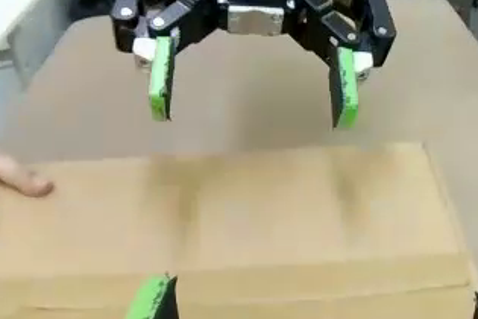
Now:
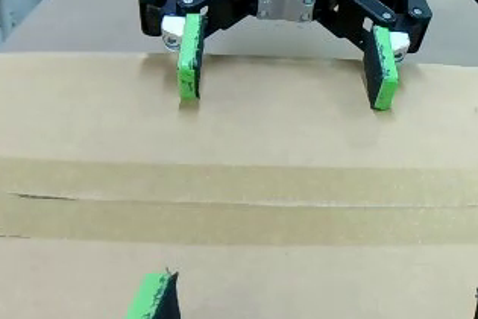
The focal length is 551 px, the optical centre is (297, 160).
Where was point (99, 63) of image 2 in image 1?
[95, 172]
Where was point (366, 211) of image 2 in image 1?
[294, 313]
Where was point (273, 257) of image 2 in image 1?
out of view
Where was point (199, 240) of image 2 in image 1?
out of view
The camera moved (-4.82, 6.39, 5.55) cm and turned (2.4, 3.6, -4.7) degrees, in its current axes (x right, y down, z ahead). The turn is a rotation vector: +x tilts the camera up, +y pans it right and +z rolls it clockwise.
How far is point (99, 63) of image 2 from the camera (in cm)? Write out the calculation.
Match in image 1: (95, 172)
Lens distortion: too large to triangulate
Depth ≈ 28.5 cm
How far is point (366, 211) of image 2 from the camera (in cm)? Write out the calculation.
Match in image 1: (294, 313)
Lens distortion: small
Without the rotation = (294, 313) rotated by (-2.4, -3.6, 4.7) degrees = (245, 336)
Disparity in y = 336 - 211 = 125 px
Pixels from centre = 336 - 160 = 176 px
Depth = (focal length * move down - pixels from centre * move ahead) / disparity = (551 * 6.39 - 176 * 5.55) / 125 = (3520.89 - 976.8) / 125 = 2544.09 / 125 = 20.4 cm
